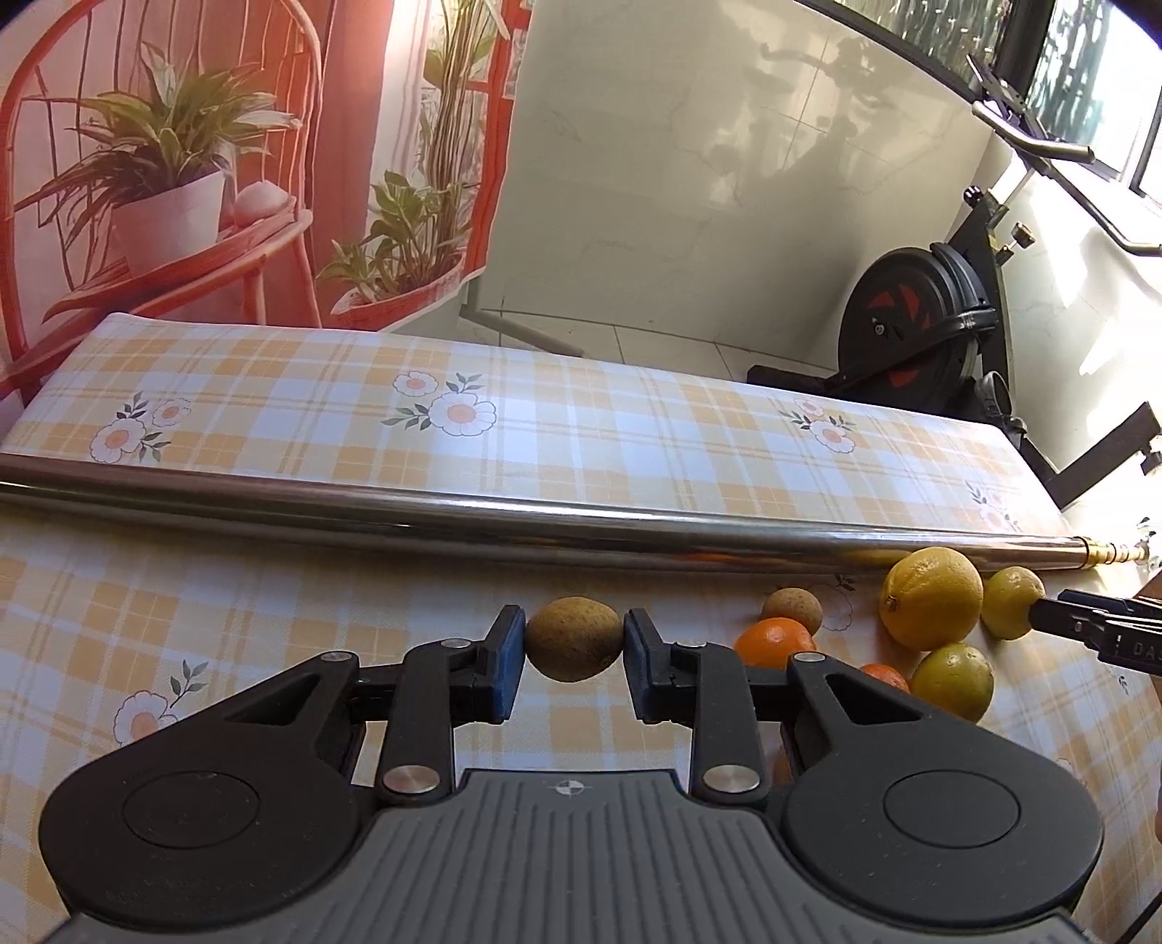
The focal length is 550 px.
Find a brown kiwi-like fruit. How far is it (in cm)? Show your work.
Position in the image: (574, 634)
Edge pixels: (573, 597), (573, 681)
Span in the image = 681 - 597 = 84 px
True span ≈ 2.1 cm
Depth = focal length · true span / span in the image = 550 · 2.1 / 84 = 13.8 cm
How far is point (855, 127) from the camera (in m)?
1.007
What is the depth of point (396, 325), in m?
0.882
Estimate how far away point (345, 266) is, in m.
0.711
